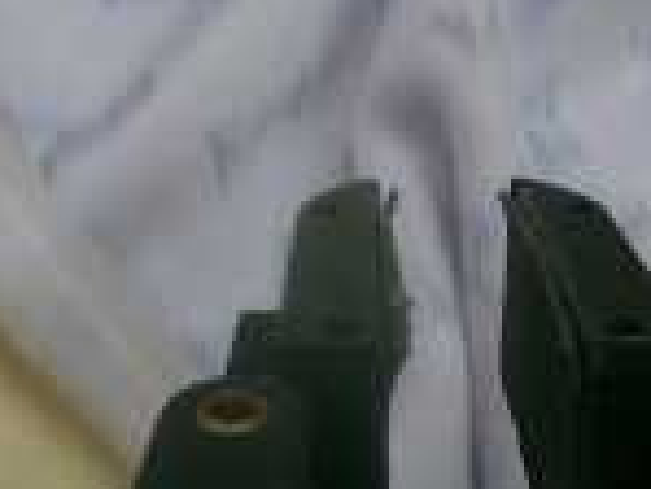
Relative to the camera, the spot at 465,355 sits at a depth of 14.5 centimetres.
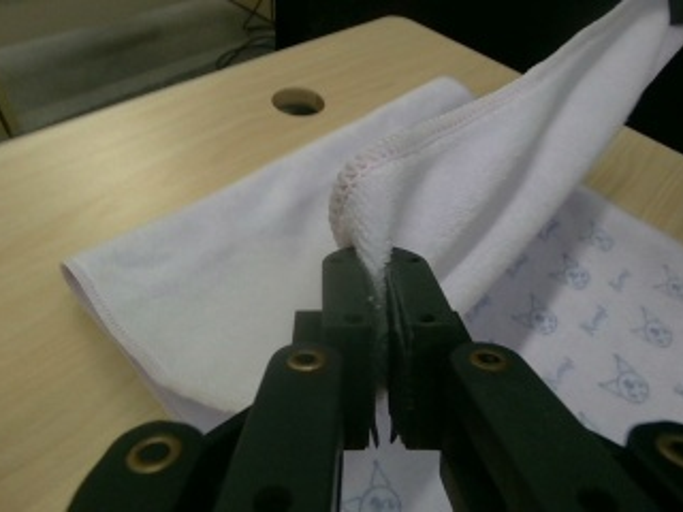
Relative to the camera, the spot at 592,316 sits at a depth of 31.0 centimetres.
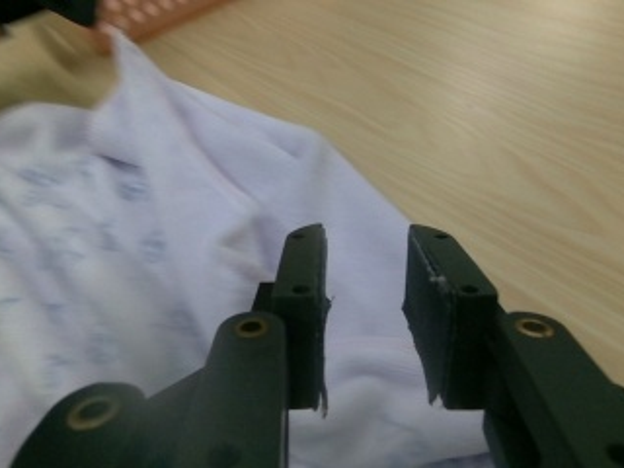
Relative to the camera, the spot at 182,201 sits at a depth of 21.7 centimetres.
